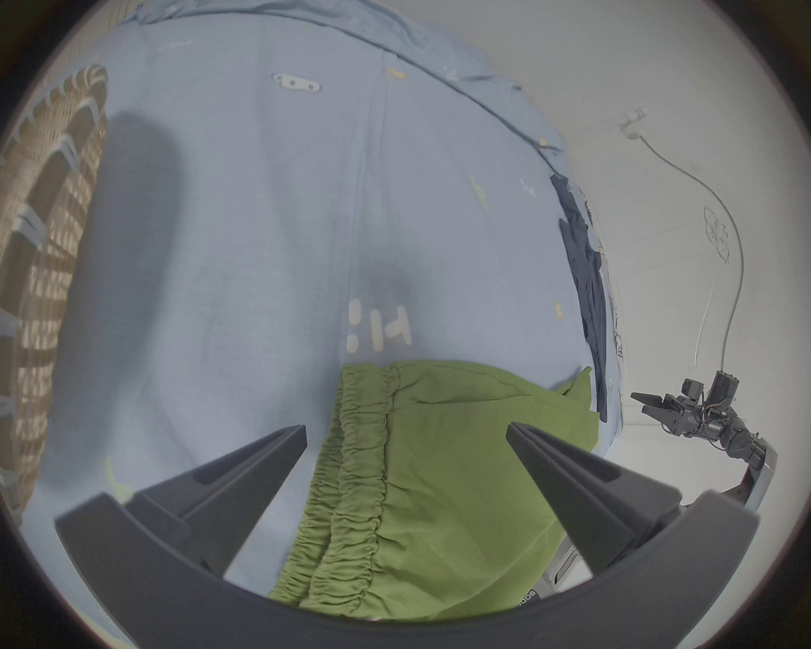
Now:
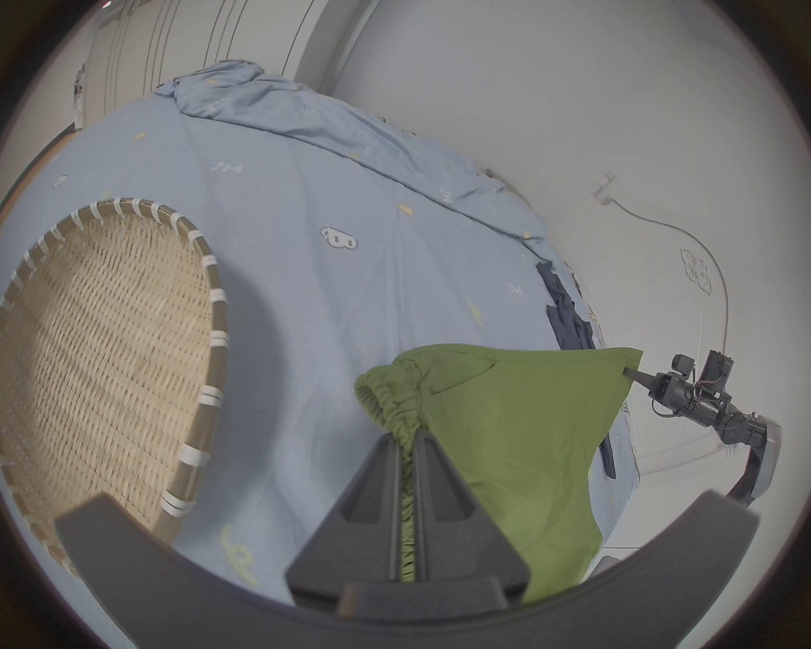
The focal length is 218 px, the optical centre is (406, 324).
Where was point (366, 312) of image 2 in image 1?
[317, 154]
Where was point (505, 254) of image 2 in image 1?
[517, 152]
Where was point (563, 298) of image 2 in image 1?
[576, 217]
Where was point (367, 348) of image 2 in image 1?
[311, 195]
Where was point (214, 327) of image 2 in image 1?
moved
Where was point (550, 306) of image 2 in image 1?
[563, 220]
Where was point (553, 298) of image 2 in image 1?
[566, 215]
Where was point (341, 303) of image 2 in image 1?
[282, 141]
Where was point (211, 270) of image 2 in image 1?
moved
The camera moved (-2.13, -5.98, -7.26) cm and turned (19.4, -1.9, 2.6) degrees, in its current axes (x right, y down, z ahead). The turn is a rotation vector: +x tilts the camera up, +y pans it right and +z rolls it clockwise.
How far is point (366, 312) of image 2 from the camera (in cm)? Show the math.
Match in image 1: (317, 154)
Lens distortion: too large to triangulate
Depth by eye ≈ 24.0 cm
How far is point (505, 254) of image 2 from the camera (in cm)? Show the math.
Match in image 1: (517, 152)
Lens distortion: too large to triangulate
Depth by eye ≈ 55.9 cm
